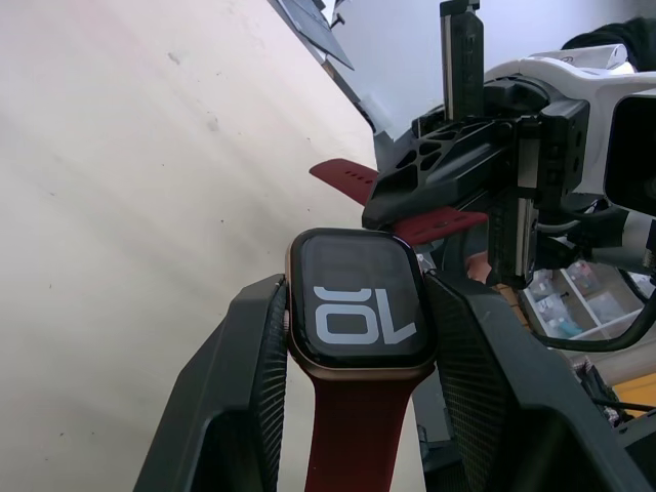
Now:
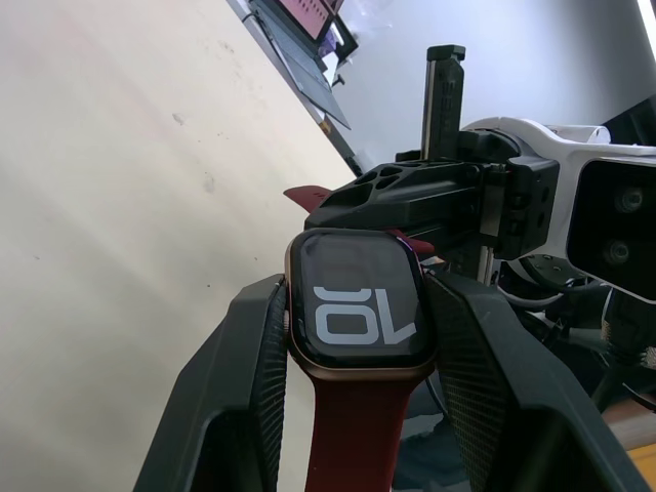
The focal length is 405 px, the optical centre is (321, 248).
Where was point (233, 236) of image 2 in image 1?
[249, 187]
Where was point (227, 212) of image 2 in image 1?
[241, 164]
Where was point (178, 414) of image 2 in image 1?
on the gripper
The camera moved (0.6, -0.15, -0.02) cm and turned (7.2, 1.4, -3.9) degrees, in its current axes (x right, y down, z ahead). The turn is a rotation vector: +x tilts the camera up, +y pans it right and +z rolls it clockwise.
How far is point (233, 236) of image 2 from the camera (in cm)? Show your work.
Same point in image 1: (249, 187)
Lens distortion: small
With the camera's turn undone = (249, 187) rotated by (-7.2, -1.4, 3.9) degrees = (242, 233)
Disparity in x = 242 − 233 = 9 px, too small to triangulate
Depth ≈ 25.4 cm
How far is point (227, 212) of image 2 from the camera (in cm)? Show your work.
Same point in image 1: (241, 164)
Lens distortion: small
With the camera's turn undone = (241, 164) rotated by (-7.2, -1.4, 3.9) degrees = (236, 210)
Disparity in x = 236 − 227 = 9 px, too small to triangulate
Depth ≈ 26.3 cm
